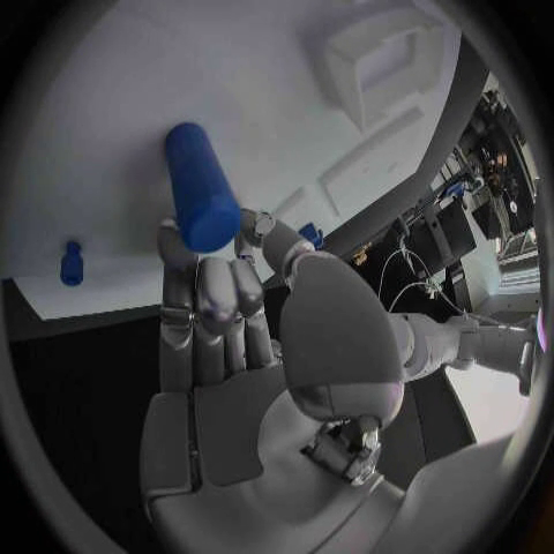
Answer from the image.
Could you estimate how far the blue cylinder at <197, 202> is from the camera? Maybe 3.2 cm.
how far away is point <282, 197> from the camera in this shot Close to 12.8 cm.
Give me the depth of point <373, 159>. I'd say 11.8 cm.
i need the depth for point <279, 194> Somewhere near 12.3 cm.
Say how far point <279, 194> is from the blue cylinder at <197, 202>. The distance is about 10.3 cm.
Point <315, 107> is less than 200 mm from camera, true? yes
